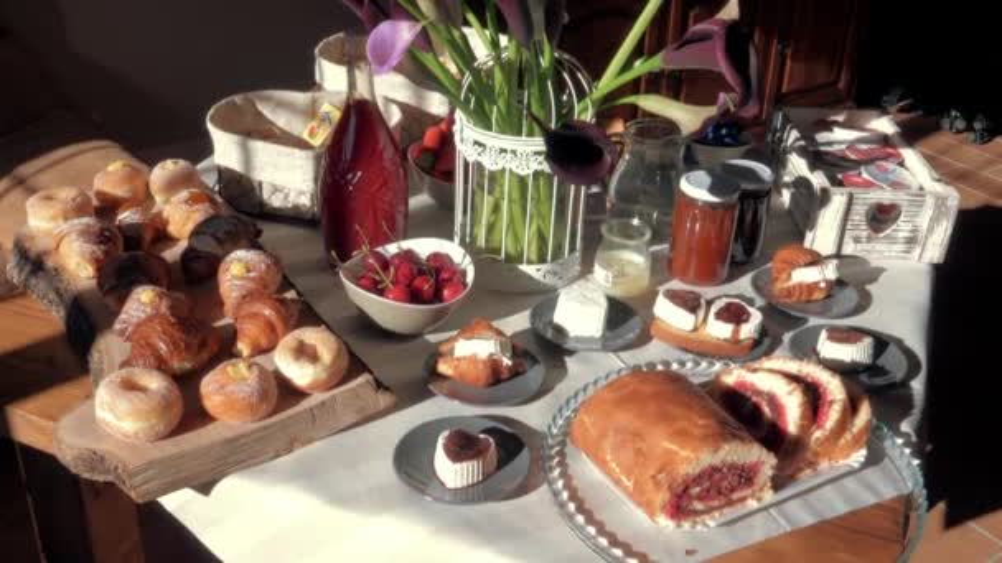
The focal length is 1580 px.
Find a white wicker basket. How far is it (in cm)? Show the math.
Pixel: (272, 150)
Endpoints: (220, 176), (388, 101)
Apparent span = √((388 - 220)² + (176 - 101)²) = 184 px
Real span ≈ 23.1 cm
Depth = focal length × real span / apparent span = 1580 × 23.1 / 184 = 198.4 cm
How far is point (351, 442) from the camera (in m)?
1.653
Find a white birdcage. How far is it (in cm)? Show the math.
Pixel: (519, 196)
Endpoints: (513, 292), (556, 53)
Apparent span = √((556 - 513)² + (292 - 53)²) = 243 px
Real span ≈ 28.5 cm
Depth = focal length × real span / apparent span = 1580 × 28.5 / 243 = 185.3 cm
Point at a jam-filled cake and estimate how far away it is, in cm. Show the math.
Pixel: (671, 448)
Endpoints: (582, 404), (767, 496)
Apparent span = √((767 - 582)² + (496 - 404)²) = 207 px
Real span ≈ 20.3 cm
Depth = focal length × real span / apparent span = 1580 × 20.3 / 207 = 154.9 cm
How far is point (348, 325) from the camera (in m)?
1.832
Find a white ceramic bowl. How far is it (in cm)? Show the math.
Pixel: (407, 310)
Endpoints: (356, 305), (472, 270)
Apparent span = √((472 - 356)² + (305 - 270)²) = 121 px
Real span ≈ 13.4 cm
Depth = focal length × real span / apparent span = 1580 × 13.4 / 121 = 175.0 cm
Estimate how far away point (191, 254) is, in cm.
183.4
